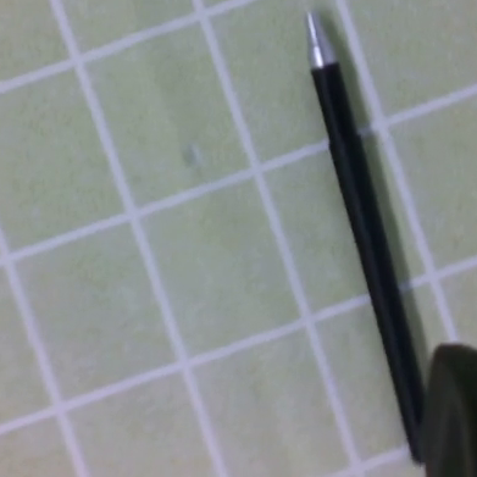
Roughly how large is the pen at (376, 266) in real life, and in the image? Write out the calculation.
Physical size ≈ 13.1 cm
Opposite edges: (311, 12), (419, 430)
Apparent size = √((419 - 311)² + (430 - 12)²) = 432 px
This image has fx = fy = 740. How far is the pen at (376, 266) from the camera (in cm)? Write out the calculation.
Distance = focal length × physical size / apparent size = 740 × 13.1 / 432 = 22.4 cm
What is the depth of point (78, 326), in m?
0.219
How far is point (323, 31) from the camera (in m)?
0.213
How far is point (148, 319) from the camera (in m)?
0.220
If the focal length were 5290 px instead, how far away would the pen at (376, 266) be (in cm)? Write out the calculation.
Distance = focal length × physical size / apparent size = 5290 × 13.1 / 432 = 160.4 cm
